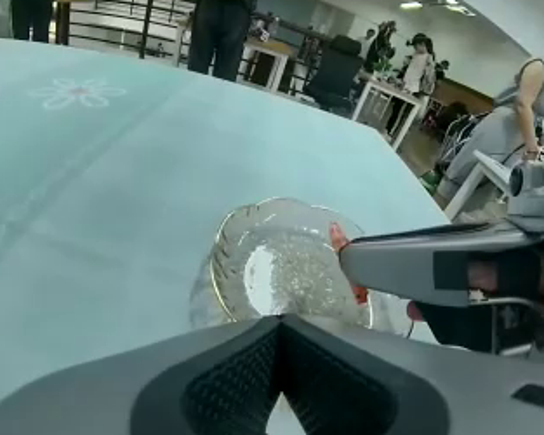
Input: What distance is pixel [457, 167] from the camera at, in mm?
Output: roughly 1274 millimeters
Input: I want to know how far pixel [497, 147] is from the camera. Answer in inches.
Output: roughly 44.8 inches
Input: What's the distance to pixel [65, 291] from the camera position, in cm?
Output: roughly 14.0 centimeters
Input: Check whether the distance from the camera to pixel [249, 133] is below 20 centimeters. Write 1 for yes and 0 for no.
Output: 0
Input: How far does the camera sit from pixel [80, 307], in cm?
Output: roughly 13.8 centimeters
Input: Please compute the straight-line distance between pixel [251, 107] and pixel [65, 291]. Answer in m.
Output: roughly 0.454 meters
